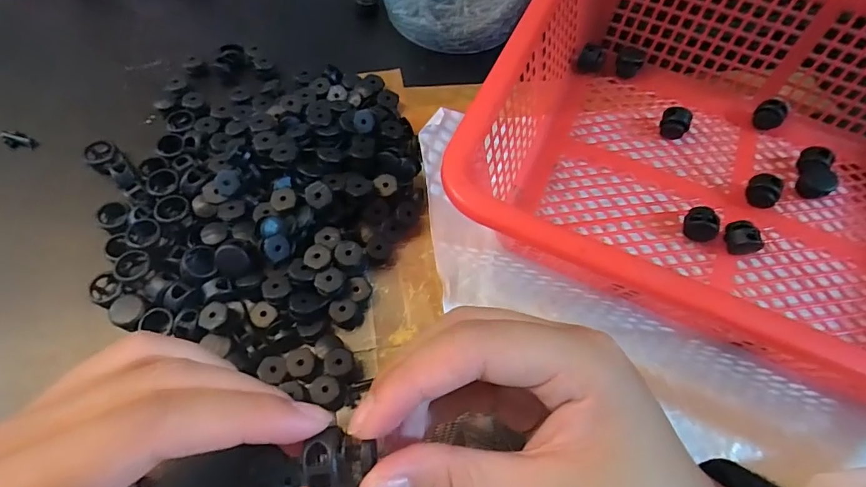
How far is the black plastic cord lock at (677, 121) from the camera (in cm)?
28.0
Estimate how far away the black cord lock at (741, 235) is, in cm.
24.7
